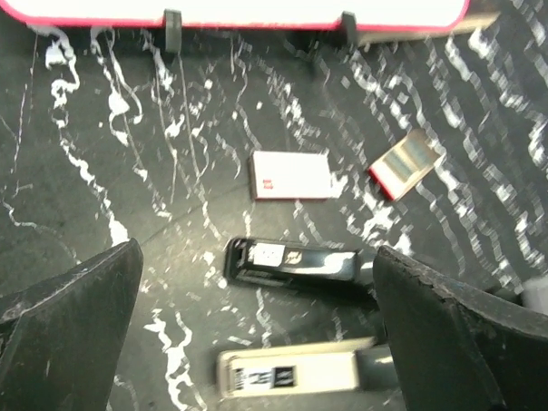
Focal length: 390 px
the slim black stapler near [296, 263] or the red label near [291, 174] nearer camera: the slim black stapler
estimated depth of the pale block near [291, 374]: 0.25 metres
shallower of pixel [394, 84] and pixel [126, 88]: pixel [126, 88]
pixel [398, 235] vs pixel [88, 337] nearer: pixel [88, 337]
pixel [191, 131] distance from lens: 0.33 metres
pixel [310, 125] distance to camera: 0.37 metres
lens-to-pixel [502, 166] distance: 0.45 metres
